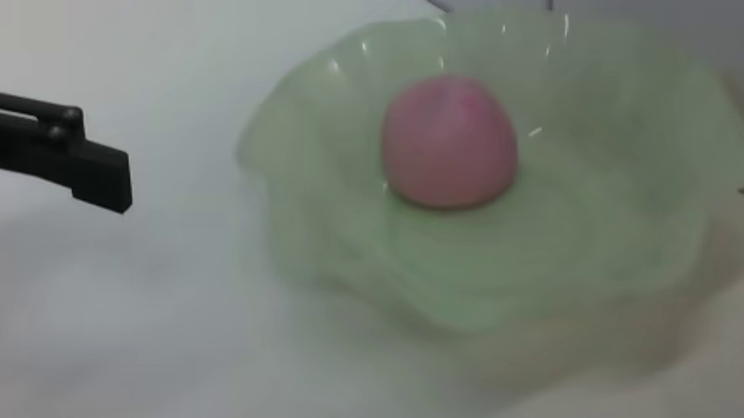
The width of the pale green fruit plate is 7.8in.
